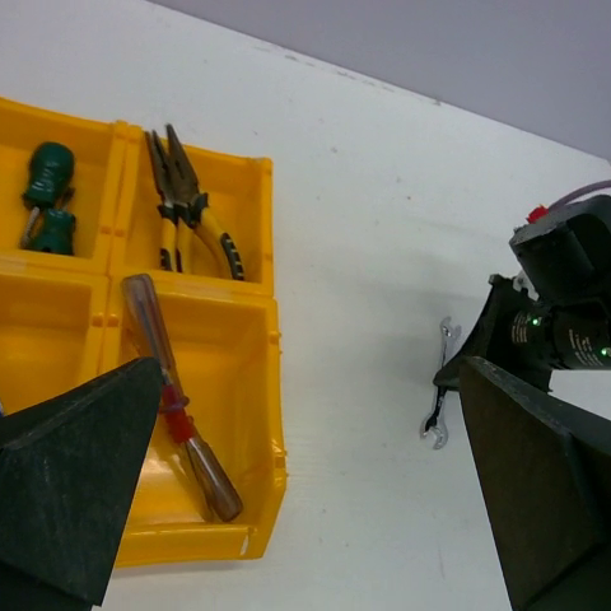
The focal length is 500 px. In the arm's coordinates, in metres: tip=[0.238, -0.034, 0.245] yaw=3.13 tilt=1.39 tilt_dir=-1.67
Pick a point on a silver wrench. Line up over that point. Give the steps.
Silver wrench: at (437, 410)
Where the gripper would land: (170, 487)
Offset right in the picture ≈ 0.244 m
Offset up in the picture ≈ 0.088 m
Picture right, in the arm's axes = (cos(yaw), sin(yaw)) = (cos(3.13), sin(3.13)) = (-1.000, 0.012)
Picture up, in the arm's axes = (-sin(yaw), cos(yaw)) = (-0.012, -1.000)
Move = offset right × picture right + offset up × picture up = 0.244 × (-1.000, 0.012) + 0.088 × (-0.012, -1.000) = (-0.245, -0.085) m
Target = tip + move = (0.238, -0.034) + (-0.245, -0.085) = (-0.007, -0.119) m
Length of the move = √((-0.245)² + (-0.085)²) = 0.259 m
Lined up to begin with (within 0.02 m)? 0.259 ≥ 0.02, so no
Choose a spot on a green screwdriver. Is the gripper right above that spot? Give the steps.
Green screwdriver: at (49, 197)
Where the gripper would land: (170, 487)
Offset right in the picture ≈ -0.128 m
Offset up in the picture ≈ 0.209 m
Picture right, in the arm's axes = (cos(yaw), sin(yaw)) = (cos(3.13), sin(3.13)) = (-1.000, 0.012)
Picture up, in the arm's axes = (-sin(yaw), cos(yaw)) = (-0.012, -1.000)
Move = offset right × picture right + offset up × picture up = -0.128 × (-1.000, 0.012) + 0.209 × (-0.012, -1.000) = (0.125, -0.211) m
Target = tip + move = (0.238, -0.034) + (0.125, -0.211) = (0.363, -0.245) m
Length of the move = √(0.125² + (-0.211)²) = 0.245 m
Lined up (within 0.02 m)? 0.245 ≥ 0.02, so no
